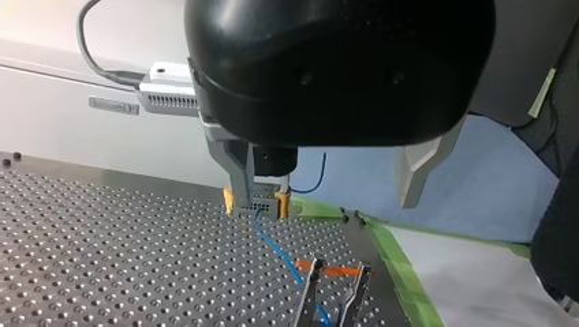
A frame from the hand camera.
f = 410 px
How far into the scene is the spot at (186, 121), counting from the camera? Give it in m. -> That's 1.07 m.
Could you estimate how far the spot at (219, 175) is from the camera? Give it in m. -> That's 1.13 m.
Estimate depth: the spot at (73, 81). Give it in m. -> 1.01 m or so.
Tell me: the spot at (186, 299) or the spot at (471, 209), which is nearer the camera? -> The spot at (186, 299), by the look of it.
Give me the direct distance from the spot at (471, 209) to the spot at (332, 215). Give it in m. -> Around 0.33 m.
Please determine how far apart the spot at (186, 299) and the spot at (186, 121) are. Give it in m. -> It's about 0.74 m.
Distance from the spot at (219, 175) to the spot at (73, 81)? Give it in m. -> I'd say 0.42 m.
